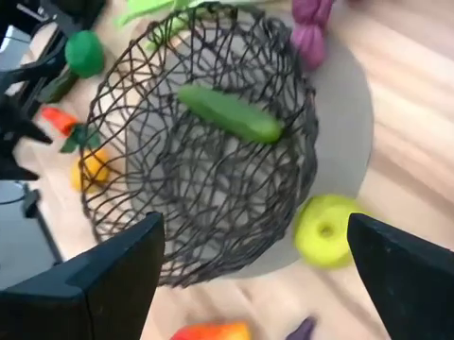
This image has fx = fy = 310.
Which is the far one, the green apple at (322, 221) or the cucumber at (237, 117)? The cucumber.
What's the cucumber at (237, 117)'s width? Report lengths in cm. Approx. 4.3 centimeters.
